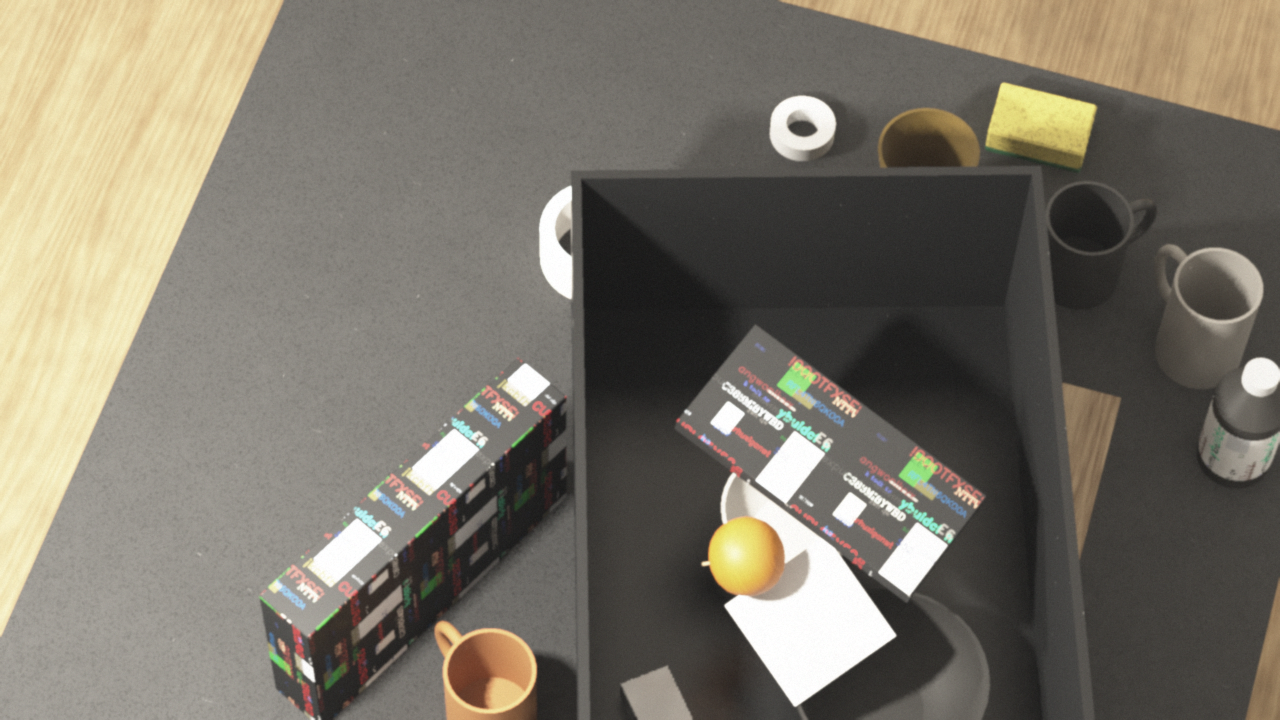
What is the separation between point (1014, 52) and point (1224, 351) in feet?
4.205

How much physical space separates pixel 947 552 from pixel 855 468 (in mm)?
177

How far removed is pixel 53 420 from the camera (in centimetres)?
395.4

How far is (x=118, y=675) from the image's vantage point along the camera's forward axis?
290.8cm

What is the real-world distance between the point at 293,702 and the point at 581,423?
0.357m

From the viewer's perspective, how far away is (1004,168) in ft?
9.574

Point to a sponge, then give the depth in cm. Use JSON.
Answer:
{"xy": [1040, 127], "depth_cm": 316.6}

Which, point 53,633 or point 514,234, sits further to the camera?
point 514,234

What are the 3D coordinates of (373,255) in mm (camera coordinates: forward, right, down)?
(3122, -243, -95)

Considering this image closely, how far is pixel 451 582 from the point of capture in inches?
114.52

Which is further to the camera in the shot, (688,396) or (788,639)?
(688,396)

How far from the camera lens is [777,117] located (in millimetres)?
3183

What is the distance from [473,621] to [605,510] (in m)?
0.155

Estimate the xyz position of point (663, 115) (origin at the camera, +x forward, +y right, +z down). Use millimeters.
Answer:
(3205, 22, -228)

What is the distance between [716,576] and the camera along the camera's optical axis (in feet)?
9.225

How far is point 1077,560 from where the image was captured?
8.963ft

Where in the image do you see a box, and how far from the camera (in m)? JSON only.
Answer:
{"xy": [417, 543], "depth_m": 2.790}

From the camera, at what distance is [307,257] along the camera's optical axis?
3.120 m

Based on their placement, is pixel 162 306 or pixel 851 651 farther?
pixel 162 306
